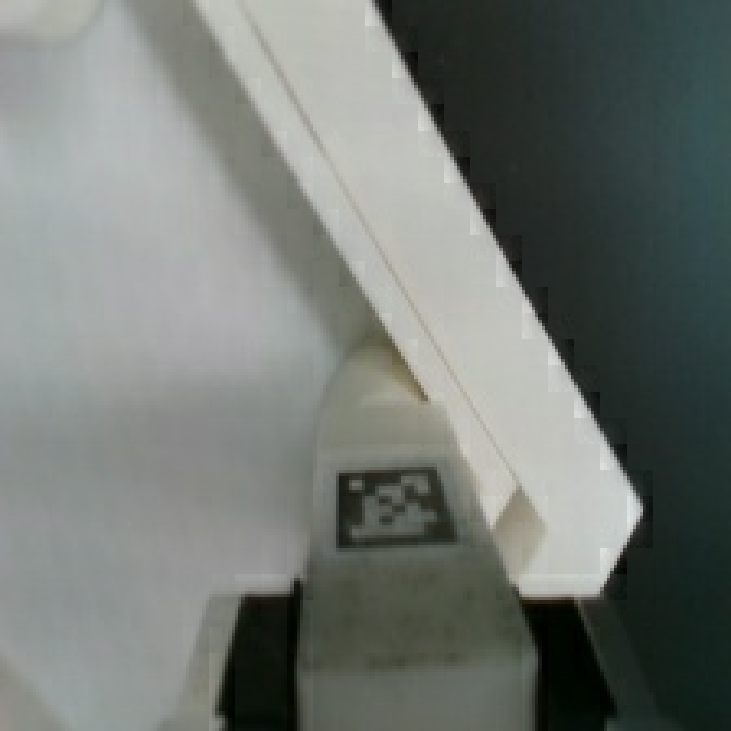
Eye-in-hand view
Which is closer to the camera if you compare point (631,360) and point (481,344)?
point (481,344)
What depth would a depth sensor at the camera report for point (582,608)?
7.8 centimeters
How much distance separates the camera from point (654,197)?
15.8 centimeters
